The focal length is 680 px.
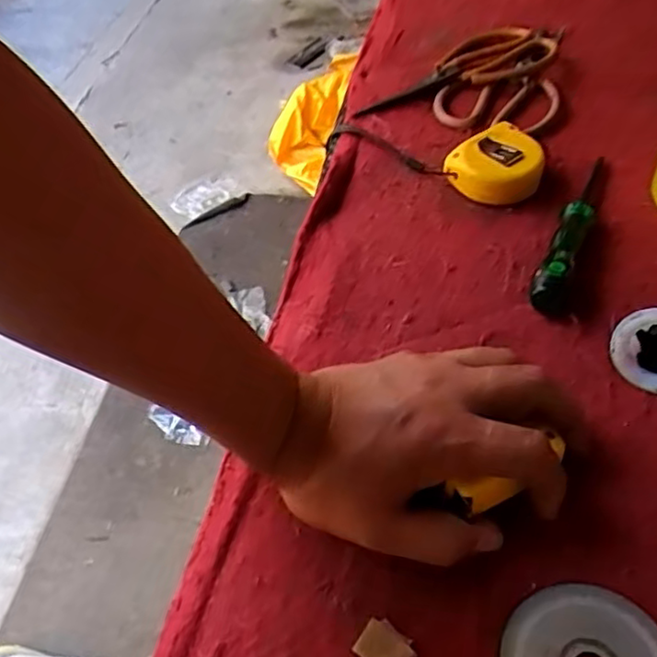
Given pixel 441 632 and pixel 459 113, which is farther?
pixel 459 113

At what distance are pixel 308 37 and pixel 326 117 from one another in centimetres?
72.1

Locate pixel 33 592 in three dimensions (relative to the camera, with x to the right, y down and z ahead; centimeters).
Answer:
(-52.0, 46.5, 120.7)

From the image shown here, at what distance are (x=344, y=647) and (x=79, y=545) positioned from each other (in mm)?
1064

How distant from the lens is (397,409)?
35.1 centimetres

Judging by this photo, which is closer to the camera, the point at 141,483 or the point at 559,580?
the point at 559,580

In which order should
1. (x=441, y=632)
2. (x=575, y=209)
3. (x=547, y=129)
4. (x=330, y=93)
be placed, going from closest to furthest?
(x=441, y=632)
(x=575, y=209)
(x=547, y=129)
(x=330, y=93)

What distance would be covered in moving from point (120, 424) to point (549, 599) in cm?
120.9

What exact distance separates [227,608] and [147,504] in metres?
1.004

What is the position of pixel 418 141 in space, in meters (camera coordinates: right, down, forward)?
(0.081, -0.170, 0.620)

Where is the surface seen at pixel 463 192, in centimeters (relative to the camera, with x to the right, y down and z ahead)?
(10.8, -10.9, 54.9)

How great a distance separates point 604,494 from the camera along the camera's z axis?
37.2 cm

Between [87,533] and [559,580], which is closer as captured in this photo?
[559,580]

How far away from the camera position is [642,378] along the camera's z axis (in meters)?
0.416

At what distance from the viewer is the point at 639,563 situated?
34.9 cm

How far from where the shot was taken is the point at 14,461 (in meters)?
1.390

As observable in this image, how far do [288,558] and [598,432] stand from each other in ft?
0.621

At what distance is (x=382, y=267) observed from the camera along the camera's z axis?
19.91 inches

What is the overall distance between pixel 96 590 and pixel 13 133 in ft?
3.643

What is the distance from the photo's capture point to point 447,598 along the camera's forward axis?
1.107 feet

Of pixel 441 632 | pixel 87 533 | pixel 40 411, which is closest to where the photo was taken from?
pixel 441 632

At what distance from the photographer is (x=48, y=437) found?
4.687 feet

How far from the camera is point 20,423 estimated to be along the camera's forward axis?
1.449m
